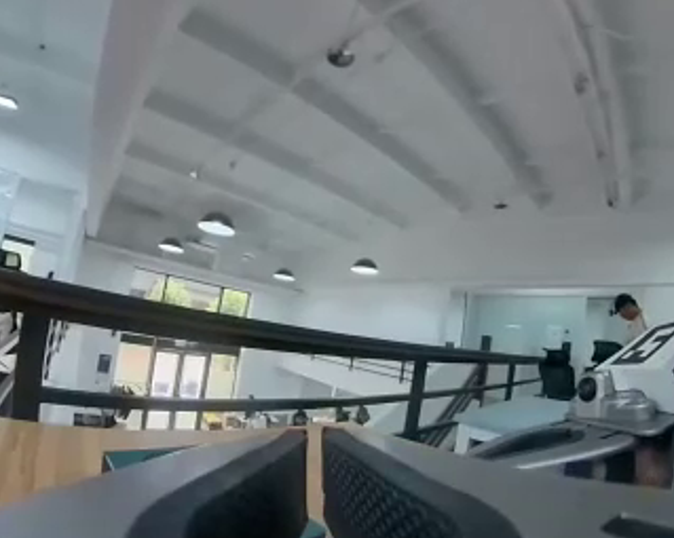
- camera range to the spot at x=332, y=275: 8446mm
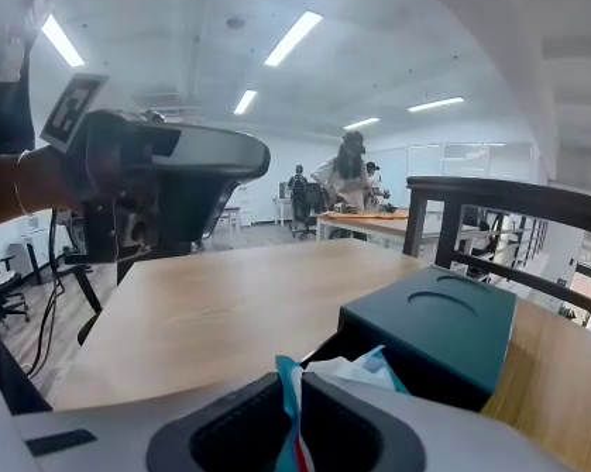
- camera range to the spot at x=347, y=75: 4530mm
